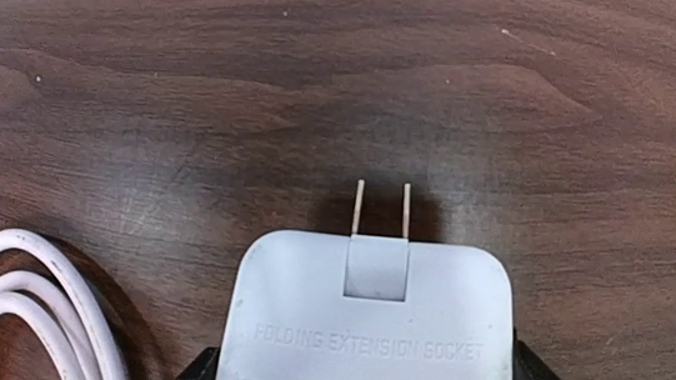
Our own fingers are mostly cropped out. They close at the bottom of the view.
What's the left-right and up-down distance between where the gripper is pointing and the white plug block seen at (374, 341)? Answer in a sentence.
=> Centering the claw on the white plug block seen at (374, 341) means moving it 0.3 cm to the right and 1.4 cm up.
